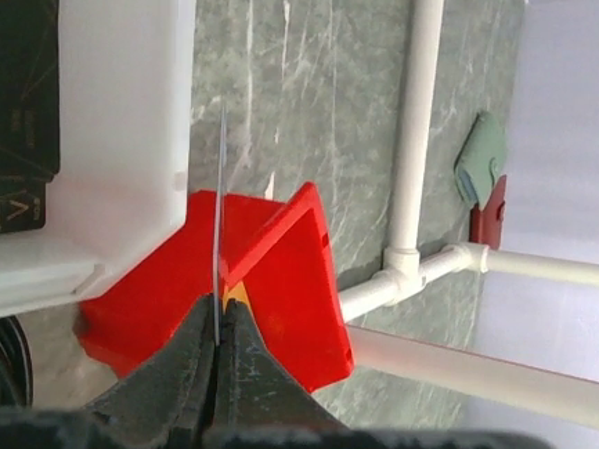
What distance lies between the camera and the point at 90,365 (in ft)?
0.98

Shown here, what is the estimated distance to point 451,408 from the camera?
89.8 centimetres

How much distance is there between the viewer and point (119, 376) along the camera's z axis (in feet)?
1.04

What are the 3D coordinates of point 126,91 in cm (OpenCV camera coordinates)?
(-6.6, -5.1, 22.6)

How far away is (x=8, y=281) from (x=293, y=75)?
0.871ft

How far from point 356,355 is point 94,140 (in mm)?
231

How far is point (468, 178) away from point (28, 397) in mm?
598

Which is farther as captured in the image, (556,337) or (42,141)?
(556,337)

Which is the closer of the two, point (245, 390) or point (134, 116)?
point (245, 390)

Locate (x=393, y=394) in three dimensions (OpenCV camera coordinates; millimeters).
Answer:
(105, 192, 680)

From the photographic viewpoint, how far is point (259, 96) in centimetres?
38.9

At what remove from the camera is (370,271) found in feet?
1.89

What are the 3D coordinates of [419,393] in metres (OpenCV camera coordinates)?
(0.150, 0.213, 0.761)

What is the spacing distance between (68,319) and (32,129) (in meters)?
0.10

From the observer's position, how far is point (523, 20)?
904mm

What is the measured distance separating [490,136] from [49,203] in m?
0.64

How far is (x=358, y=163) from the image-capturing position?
20.58 inches

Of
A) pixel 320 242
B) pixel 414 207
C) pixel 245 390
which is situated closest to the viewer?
pixel 245 390

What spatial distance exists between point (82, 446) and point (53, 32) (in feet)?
0.79

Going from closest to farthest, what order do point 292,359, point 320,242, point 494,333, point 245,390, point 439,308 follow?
1. point 245,390
2. point 320,242
3. point 292,359
4. point 439,308
5. point 494,333

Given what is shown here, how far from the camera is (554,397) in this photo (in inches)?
13.15

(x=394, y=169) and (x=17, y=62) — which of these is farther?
(x=394, y=169)

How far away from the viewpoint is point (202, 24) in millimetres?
334
